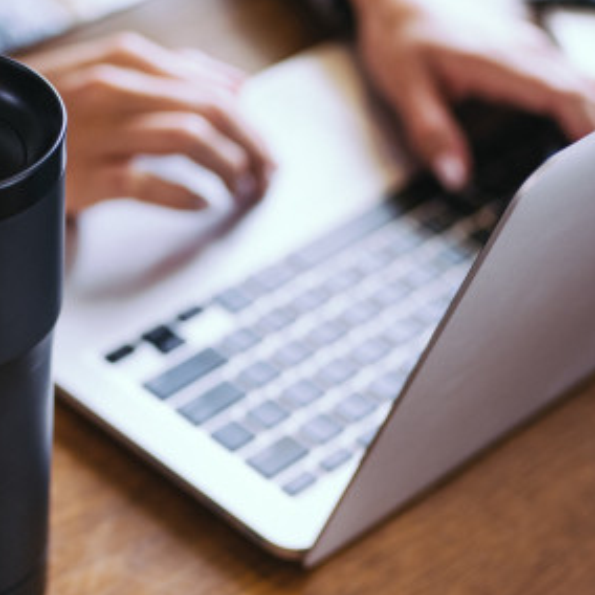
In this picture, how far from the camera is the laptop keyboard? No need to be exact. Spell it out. eighty-one centimetres
